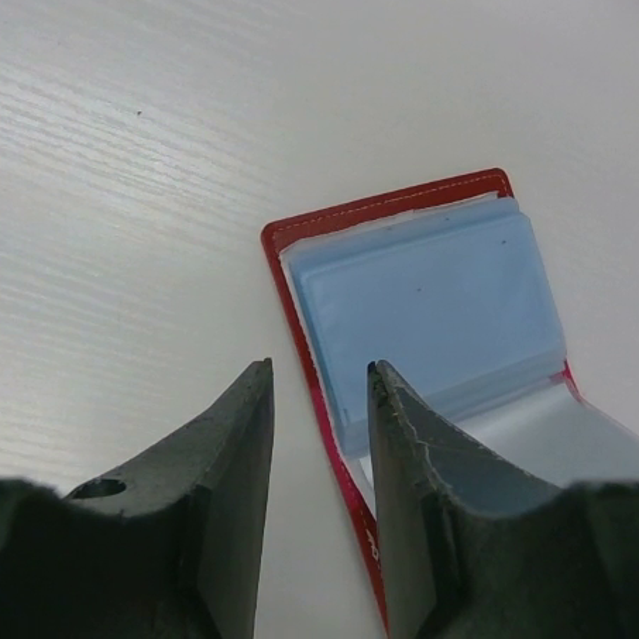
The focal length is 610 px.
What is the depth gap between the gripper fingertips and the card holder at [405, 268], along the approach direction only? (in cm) 6.4 cm
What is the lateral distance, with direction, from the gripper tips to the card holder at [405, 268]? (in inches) 1.2 in to the right
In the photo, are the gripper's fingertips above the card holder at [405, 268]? no
